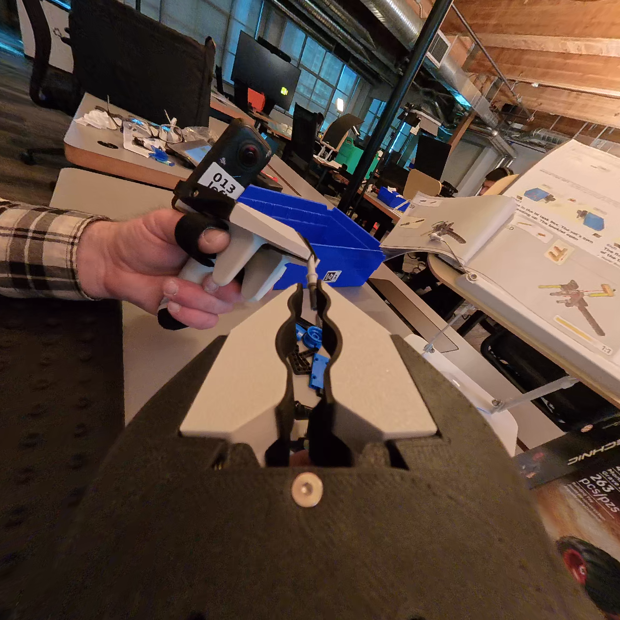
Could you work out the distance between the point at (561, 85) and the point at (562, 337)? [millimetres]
Roughly 6709mm.
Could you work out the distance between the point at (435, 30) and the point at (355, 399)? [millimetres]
Roughly 1243mm.
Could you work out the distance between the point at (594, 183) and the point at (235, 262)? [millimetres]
Roughly 545mm.
